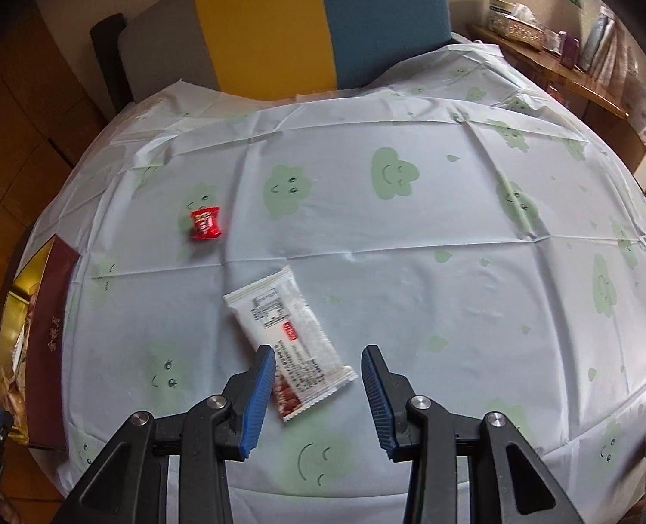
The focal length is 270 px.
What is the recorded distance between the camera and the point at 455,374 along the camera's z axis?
0.138 m

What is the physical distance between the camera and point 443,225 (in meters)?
0.191

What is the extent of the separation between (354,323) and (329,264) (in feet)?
0.154

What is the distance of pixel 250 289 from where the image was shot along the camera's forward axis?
17.5cm

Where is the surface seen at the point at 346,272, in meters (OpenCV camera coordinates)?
(0.016, 0.007, 0.183)

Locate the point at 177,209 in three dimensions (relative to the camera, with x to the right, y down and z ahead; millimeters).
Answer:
(-152, -58, 244)

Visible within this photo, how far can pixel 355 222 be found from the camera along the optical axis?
20.4 centimetres

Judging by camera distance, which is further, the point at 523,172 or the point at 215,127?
the point at 215,127

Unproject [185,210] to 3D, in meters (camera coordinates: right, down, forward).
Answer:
(-0.139, -0.054, 0.240)

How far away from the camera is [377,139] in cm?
25.1

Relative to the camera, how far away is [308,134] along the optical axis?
0.269m

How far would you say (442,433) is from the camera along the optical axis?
0.185 feet

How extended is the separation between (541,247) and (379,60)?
2.394ft

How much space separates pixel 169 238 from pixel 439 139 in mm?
293

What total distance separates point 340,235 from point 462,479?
0.192 meters

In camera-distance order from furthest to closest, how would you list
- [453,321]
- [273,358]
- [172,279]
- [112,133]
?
[112,133]
[172,279]
[453,321]
[273,358]

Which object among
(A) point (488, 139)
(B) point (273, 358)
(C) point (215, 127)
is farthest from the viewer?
(C) point (215, 127)

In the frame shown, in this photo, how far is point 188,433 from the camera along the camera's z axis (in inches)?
2.13

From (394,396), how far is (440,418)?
1.8 centimetres

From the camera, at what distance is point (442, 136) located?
244 millimetres

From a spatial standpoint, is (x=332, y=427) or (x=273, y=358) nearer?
(x=273, y=358)

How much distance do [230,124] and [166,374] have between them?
12.25 inches
